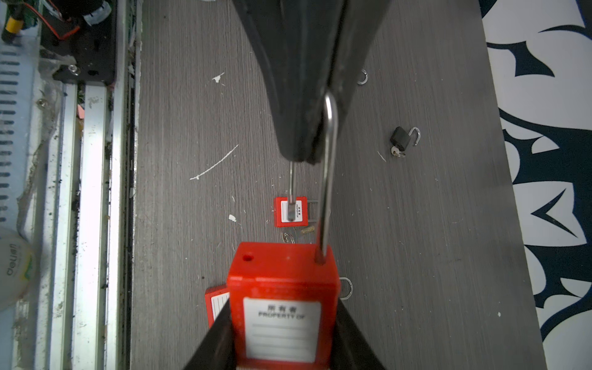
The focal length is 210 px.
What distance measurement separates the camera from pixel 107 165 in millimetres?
257

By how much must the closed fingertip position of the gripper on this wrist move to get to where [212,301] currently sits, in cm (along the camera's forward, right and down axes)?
(15.1, -8.2, 7.6)

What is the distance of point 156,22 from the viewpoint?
29.3cm

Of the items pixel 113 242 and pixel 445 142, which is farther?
pixel 445 142

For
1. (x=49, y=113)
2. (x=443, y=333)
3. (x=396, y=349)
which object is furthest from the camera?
(x=443, y=333)

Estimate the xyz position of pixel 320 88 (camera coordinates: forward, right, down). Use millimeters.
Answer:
(57, 10, -25)

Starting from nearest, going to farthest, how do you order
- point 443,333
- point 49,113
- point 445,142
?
point 49,113, point 443,333, point 445,142

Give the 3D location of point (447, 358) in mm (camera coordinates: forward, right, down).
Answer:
(346, 277, 269)

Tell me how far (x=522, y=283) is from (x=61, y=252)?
0.763m

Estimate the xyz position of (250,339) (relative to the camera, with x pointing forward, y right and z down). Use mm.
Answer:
(78, -12, 54)

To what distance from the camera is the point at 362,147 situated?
35.7cm

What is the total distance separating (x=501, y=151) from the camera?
45.5 cm

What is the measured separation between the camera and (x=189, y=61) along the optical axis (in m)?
0.298

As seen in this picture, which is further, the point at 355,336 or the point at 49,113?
the point at 49,113

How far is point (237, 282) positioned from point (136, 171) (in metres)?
0.260

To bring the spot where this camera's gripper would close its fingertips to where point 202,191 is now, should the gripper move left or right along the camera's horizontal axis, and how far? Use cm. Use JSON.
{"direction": "left", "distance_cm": 10.6}

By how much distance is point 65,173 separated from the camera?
239mm

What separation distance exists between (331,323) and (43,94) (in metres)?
0.368

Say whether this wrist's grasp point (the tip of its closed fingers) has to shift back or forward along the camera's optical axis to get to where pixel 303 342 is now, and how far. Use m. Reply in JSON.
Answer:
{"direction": "back", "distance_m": 0.017}

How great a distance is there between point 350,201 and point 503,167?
393 millimetres

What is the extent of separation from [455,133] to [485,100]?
133mm

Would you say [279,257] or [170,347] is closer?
[279,257]

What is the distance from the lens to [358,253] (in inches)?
12.88

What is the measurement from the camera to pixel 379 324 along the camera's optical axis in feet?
1.051

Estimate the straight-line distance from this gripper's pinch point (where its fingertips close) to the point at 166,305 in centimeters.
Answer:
22.5

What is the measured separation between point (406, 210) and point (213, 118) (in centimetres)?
34.9

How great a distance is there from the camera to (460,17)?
1.564 feet
